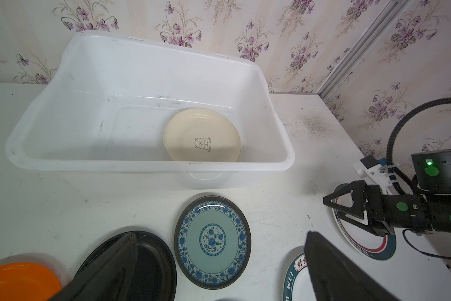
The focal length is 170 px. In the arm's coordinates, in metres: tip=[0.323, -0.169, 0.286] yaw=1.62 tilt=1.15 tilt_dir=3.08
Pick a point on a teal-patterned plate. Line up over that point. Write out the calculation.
Teal-patterned plate: at (212, 239)
Going straight down, the gripper lands at: (184, 274)
Offset right in the image: about 0.050 m
Offset up in the image: about 0.054 m
Image right, in the arm's axes = (cos(yaw), sin(yaw)) = (cos(1.62), sin(1.62)) = (-0.049, 0.999)
Image up, in the arm's axes = (-sin(yaw), cos(yaw)) = (-0.999, -0.049)
Move = offset right * image right + offset up * image up = 0.050 * (-0.049, 0.999) + 0.054 * (-0.999, -0.049) = (-0.056, 0.047) m
New position = tip + move = (0.323, -0.169) + (-0.056, 0.047) = (0.267, -0.122) m
Distance to move = sqrt((-0.056)^2 + 0.047^2) = 0.073 m
Lined up before moving (within 0.02 m)? 0.073 >= 0.02, so no
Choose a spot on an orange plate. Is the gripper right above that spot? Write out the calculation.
Orange plate: at (17, 282)
Going straight down, the gripper lands at: (184, 274)
Offset right in the image: about -0.226 m
Offset up in the image: about -0.012 m
Image right, in the arm's axes = (cos(yaw), sin(yaw)) = (cos(1.62), sin(1.62)) = (-0.049, 0.999)
Image up, in the arm's axes = (-sin(yaw), cos(yaw)) = (-0.999, -0.049)
Move = offset right * image right + offset up * image up = -0.226 * (-0.049, 0.999) + (-0.012) * (-0.999, -0.049) = (0.023, -0.225) m
New position = tip + move = (0.323, -0.169) + (0.023, -0.225) = (0.346, -0.394) m
Distance to move = sqrt(0.023^2 + (-0.225)^2) = 0.226 m
Lined up (within 0.02 m)? 0.226 >= 0.02, so no
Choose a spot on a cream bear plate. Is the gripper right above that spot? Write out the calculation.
Cream bear plate: at (200, 135)
Going straight down, the gripper lands at: (184, 274)
Offset right in the image: about 0.004 m
Offset up in the image: about 0.277 m
Image right, in the arm's axes = (cos(yaw), sin(yaw)) = (cos(1.62), sin(1.62)) = (-0.049, 0.999)
Image up, in the arm's axes = (-sin(yaw), cos(yaw)) = (-0.999, -0.049)
Move = offset right * image right + offset up * image up = 0.004 * (-0.049, 0.999) + 0.277 * (-0.999, -0.049) = (-0.277, -0.010) m
New position = tip + move = (0.323, -0.169) + (-0.277, -0.010) = (0.046, -0.179) m
Distance to move = sqrt((-0.277)^2 + (-0.010)^2) = 0.277 m
Lined up (within 0.02 m)? 0.277 >= 0.02, so no
